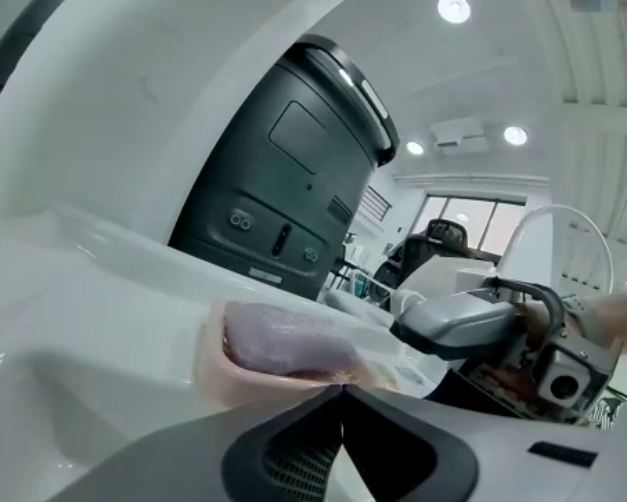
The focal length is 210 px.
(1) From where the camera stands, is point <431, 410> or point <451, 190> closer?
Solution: point <431, 410>
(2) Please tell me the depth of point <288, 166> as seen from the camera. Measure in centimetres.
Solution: 50.7 centimetres
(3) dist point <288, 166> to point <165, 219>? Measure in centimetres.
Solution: 30.3 centimetres
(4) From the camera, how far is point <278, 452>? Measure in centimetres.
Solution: 5.2 centimetres
